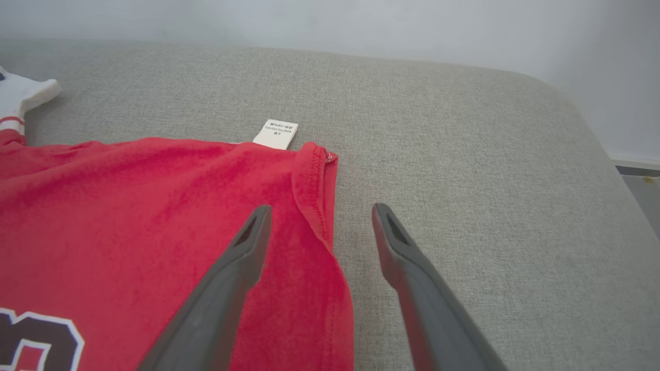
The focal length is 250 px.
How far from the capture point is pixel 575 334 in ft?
0.507

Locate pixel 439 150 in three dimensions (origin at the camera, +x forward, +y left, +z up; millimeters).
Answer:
(215, -94, 46)

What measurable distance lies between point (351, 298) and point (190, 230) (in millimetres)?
107

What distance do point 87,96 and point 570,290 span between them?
414 mm

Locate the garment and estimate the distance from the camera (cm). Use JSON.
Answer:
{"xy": [129, 205], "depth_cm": 15.8}

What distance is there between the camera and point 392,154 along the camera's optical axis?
207mm

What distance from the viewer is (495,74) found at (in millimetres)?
303

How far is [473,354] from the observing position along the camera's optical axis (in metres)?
0.052

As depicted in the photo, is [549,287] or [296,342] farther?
[549,287]

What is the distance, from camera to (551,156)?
234 millimetres

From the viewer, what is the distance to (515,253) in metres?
0.176

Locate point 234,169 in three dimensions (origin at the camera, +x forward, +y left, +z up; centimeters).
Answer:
(17.3, 6.6, 2.4)

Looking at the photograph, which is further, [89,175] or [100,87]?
[100,87]

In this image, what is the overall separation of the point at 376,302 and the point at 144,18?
21.28 inches

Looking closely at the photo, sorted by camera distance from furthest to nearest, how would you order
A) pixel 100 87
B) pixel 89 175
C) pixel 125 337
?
1. pixel 100 87
2. pixel 89 175
3. pixel 125 337

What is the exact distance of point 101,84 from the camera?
0.716ft

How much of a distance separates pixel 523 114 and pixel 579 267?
0.555ft

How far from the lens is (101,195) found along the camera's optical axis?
0.159 m
